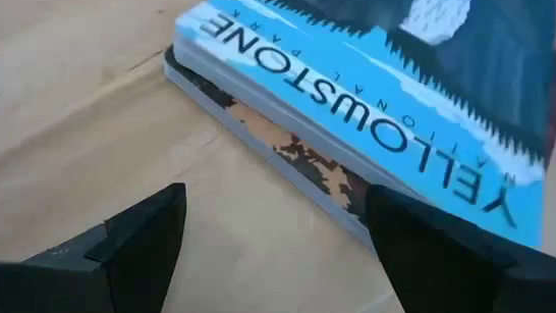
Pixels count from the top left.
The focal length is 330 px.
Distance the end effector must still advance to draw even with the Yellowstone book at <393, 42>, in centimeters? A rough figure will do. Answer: 6
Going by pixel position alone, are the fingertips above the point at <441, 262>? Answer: yes
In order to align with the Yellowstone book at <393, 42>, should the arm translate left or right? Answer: right
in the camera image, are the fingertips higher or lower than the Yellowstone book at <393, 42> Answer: lower
